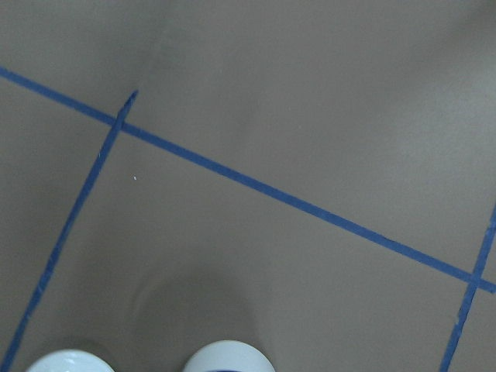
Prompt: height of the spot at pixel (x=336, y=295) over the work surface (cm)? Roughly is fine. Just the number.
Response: 0

